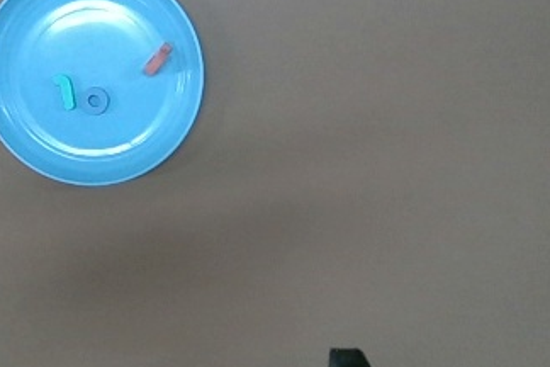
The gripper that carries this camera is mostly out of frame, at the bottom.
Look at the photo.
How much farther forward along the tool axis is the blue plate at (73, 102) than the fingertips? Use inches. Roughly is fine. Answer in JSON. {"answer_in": 17}
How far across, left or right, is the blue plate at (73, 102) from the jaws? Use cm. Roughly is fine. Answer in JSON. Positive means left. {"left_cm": 8}
